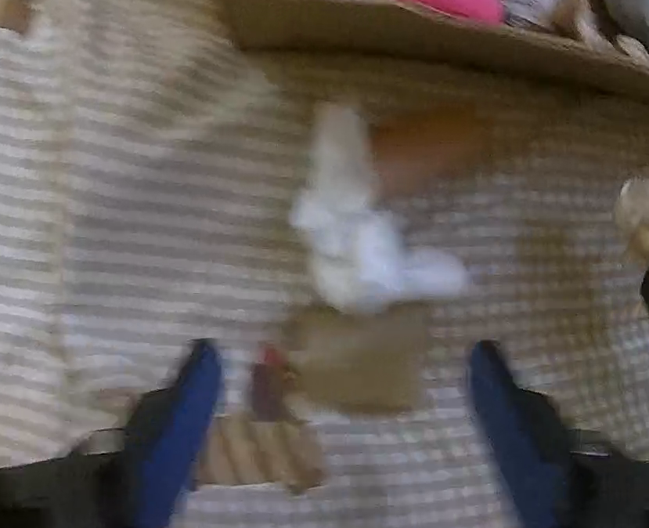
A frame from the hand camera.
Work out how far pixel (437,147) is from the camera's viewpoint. 0.162 meters
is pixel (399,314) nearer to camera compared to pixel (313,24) No
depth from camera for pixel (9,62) 0.150 meters
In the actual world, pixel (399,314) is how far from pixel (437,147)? 0.059 meters
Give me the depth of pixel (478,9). 0.152 meters
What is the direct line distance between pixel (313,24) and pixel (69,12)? 0.112 meters
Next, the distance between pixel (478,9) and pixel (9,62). 0.184 meters
